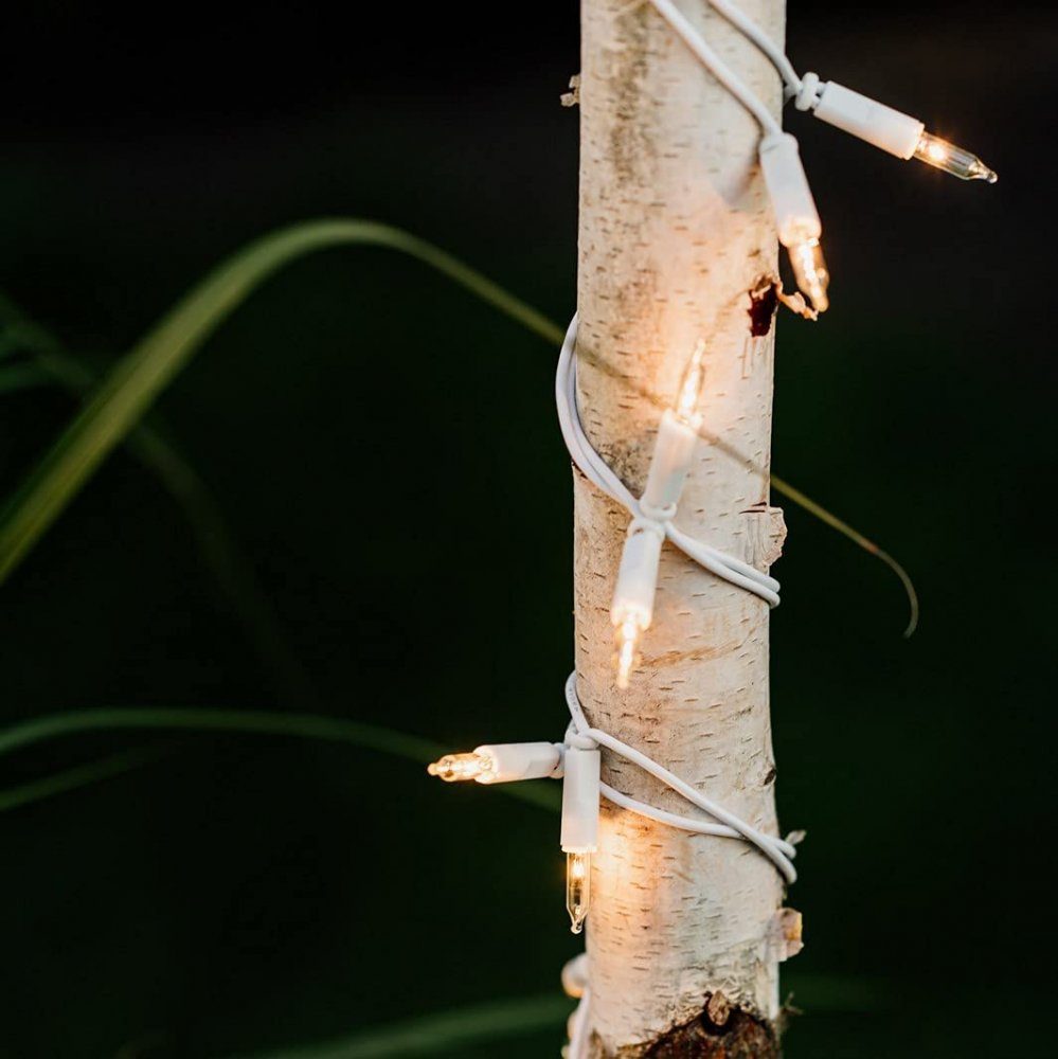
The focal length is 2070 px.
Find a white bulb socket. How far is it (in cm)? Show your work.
Position in the image: (868, 120)
Edge pixels: (820, 96), (917, 142)
Span in pixels = sqrt((917 - 820)^2 + (142 - 96)^2) = 107 px
True span: about 2.6 cm
Depth = focal length * true span / span in pixels = 2070 * 2.6 / 107 = 50.3 cm
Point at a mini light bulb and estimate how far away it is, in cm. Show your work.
Position in the image: (692, 389)
Edge pixels: (685, 426), (699, 339)
Span in pixels = sqrt((699 - 685)^2 + (426 - 339)^2) = 88 px
True span: about 2.1 cm
Depth = focal length * true span / span in pixels = 2070 * 2.1 / 88 = 49.4 cm
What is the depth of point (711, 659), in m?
0.552
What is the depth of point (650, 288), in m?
0.518
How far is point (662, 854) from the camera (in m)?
0.565
